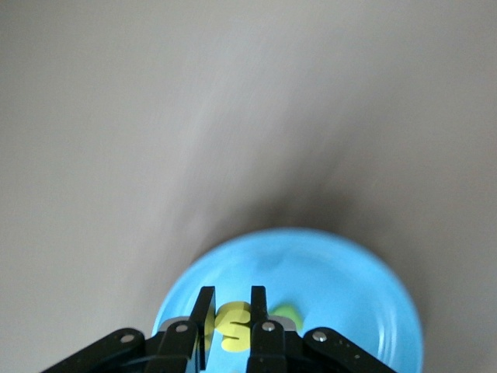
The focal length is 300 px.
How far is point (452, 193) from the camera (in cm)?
22.3
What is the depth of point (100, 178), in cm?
22.3
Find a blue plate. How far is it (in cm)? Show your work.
Location: (340, 287)
Edge pixels: (182, 274), (416, 310)
Apparent span = sqrt((416 - 182)^2 + (310 - 274)^2) = 237 px
Real span ≈ 16.4 cm
Depth = focal length * real span / apparent span = 300 * 16.4 / 237 = 20.8 cm
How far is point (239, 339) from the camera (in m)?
0.148
